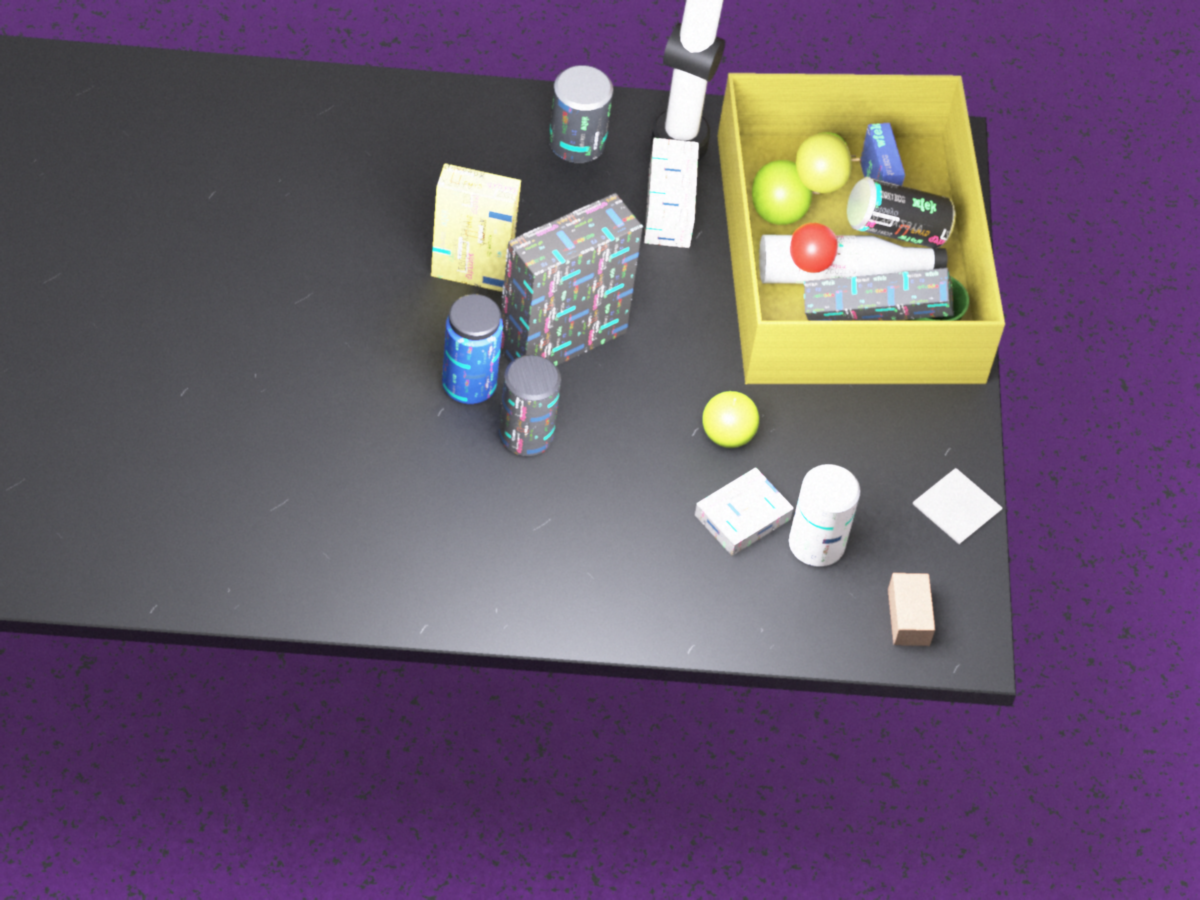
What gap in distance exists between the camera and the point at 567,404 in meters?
3.703

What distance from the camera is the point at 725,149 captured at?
12.808 ft

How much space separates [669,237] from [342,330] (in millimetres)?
434

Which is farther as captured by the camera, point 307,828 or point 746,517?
point 307,828

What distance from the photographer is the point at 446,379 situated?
3.671 metres

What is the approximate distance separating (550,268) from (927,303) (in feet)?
1.544

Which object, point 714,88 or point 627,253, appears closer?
point 627,253

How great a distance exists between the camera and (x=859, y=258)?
12.466ft

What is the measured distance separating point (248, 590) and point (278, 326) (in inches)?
15.09

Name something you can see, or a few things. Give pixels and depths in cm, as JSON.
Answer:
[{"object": "box", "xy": [881, 155], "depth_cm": 387.6}]

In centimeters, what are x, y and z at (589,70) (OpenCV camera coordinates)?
(-1.3, -48.1, 387.1)

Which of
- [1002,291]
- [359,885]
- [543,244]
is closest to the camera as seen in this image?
[543,244]

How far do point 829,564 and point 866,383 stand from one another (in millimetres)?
278

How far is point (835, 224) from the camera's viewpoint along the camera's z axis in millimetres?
3899

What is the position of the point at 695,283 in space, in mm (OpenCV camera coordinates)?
(120, -208, 3828)

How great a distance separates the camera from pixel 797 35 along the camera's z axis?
16.383 feet

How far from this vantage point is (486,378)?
365.2cm

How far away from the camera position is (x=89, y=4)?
4900 mm
